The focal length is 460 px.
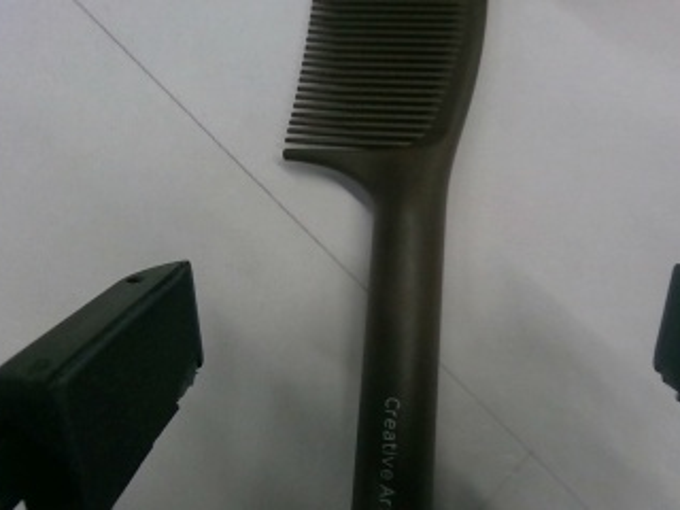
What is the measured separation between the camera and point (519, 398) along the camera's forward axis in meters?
0.118

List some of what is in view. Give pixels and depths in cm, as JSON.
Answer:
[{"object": "comb", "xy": [402, 264], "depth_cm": 11.4}]

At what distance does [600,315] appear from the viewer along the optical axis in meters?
0.119

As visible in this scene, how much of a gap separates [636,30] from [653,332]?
9.0cm

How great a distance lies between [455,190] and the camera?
0.128m

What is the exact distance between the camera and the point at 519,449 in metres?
0.116

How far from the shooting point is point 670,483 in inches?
4.38

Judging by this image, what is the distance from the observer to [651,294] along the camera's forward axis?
0.390 feet

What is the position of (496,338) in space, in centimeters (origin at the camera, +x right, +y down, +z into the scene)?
(4.2, 2.3, 12.1)

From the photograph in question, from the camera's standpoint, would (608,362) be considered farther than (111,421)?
Yes

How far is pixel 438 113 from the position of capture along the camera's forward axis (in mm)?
123

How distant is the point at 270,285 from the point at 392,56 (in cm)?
7.3

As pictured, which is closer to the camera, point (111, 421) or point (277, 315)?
point (111, 421)

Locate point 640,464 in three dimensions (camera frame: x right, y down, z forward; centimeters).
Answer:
(7.8, 5.5, 11.3)

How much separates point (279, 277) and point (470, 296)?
0.053m

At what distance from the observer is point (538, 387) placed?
0.387 ft

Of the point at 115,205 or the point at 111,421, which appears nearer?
the point at 111,421

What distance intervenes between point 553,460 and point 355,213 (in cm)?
8.4
